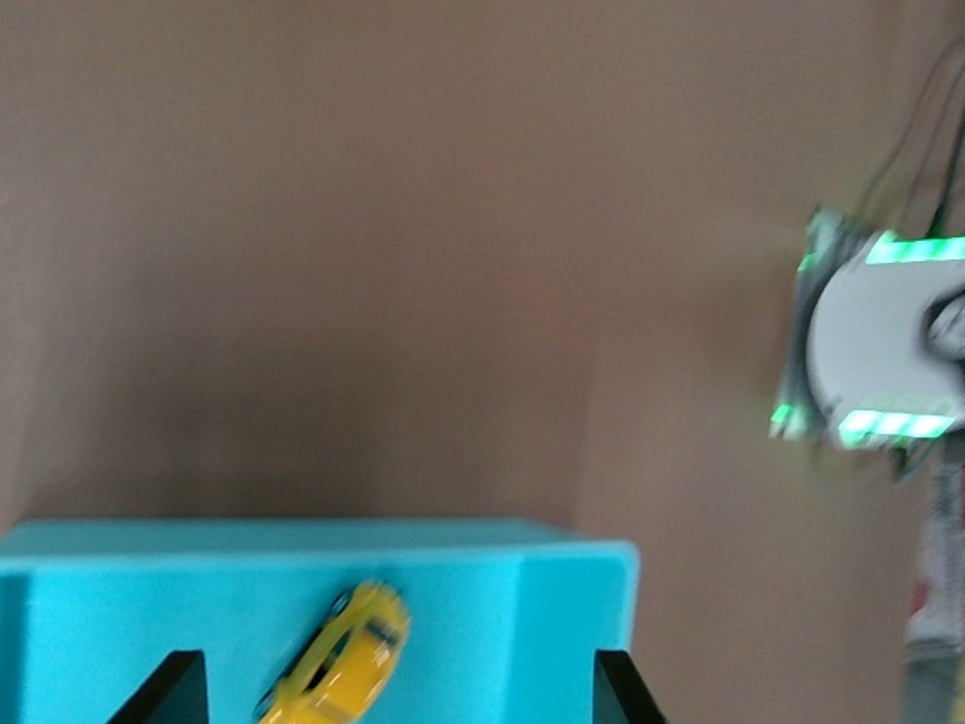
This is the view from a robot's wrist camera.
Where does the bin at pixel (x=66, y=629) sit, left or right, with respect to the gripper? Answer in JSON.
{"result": "left"}
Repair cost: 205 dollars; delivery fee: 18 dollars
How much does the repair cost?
The repair costs 205 dollars.
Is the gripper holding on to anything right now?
No, its two dark fingers are apart with nothing gripped between them.
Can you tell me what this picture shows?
A yellow toy car lies in a bright blue bin below two dark gripper fingers, with a brown surface behind and a blurry whitish device with glowing green lights on the right.
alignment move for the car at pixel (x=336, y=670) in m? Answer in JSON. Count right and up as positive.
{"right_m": -0.046, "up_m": -0.088}
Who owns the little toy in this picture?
I can't tell who owns it from the photo.
